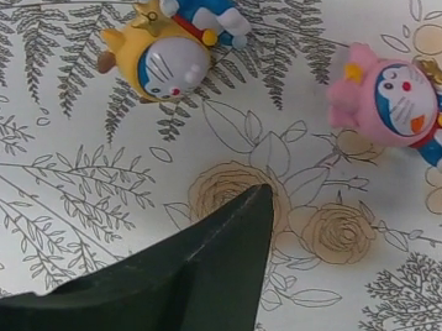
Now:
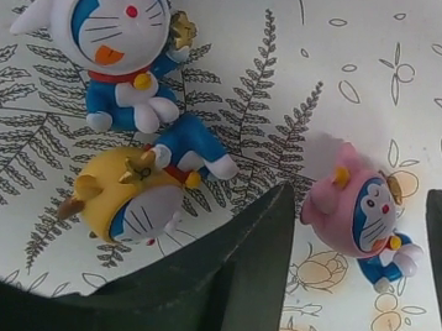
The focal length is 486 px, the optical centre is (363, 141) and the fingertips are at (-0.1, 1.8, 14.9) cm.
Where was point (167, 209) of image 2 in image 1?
[184, 60]
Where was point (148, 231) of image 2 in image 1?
[170, 79]
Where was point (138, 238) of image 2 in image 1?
[164, 87]
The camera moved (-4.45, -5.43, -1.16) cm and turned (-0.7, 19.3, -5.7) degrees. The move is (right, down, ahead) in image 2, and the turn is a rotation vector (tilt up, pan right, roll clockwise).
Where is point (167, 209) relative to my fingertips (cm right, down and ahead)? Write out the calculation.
In image 1: (184, 60)
Lens distortion: small
Without the rotation = (184, 60) rotated by (0.7, -19.3, 5.7) degrees = (-26, 5)
Disparity in y = 5 - 209 = -204 px
Pixels from centre = 5 - 141 = -136 px
Depth = (focal length * move down - pixels from centre * move ahead) / disparity = (486 * (-5.43) - (-136) * (-1.16)) / (-204) = (-2638.98 - 157.76) / (-204) = -2796.74 / (-204) = 13.7 cm
Right of the camera = (x - centre x) * depth / focal length = (167 - 363) * 13.7 / 486 = -5.5 cm
Down from the camera = (y - centre y) * depth / focal length = (209 - 141) * 13.7 / 486 = 1.9 cm
Offset = (right, down, depth) - fingertips = (-5.5, 1.9, 13.7) - (-0.1, 1.8, 14.9) = (-5.4, 0.1, -1.2) cm
Between the fingers? no
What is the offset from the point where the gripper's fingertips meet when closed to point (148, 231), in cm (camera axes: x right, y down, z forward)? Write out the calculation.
In image 1: (170, 79)
Lens distortion: small
Without the rotation = (170, 79) rotated by (0.7, -19.3, 5.7) degrees = (-49, 25)
Disparity in y = 25 - 231 = -206 px
Pixels from centre = 25 - 141 = -116 px
Depth = (focal length * move down - pixels from centre * move ahead) / disparity = (486 * (-5.43) - (-116) * (-1.16)) / (-206) = (-2638.98 - 134.56) / (-206) = -2773.54 / (-206) = 13.5 cm
Right of the camera = (x - centre x) * depth / focal length = (148 - 363) * 13.5 / 486 = -6.0 cm
Down from the camera = (y - centre y) * depth / focal length = (231 - 141) * 13.5 / 486 = 2.5 cm
Offset = (right, down, depth) - fingertips = (-6.0, 2.5, 13.5) - (-0.1, 1.8, 14.9) = (-5.9, 0.7, -1.4) cm
Between the fingers? no
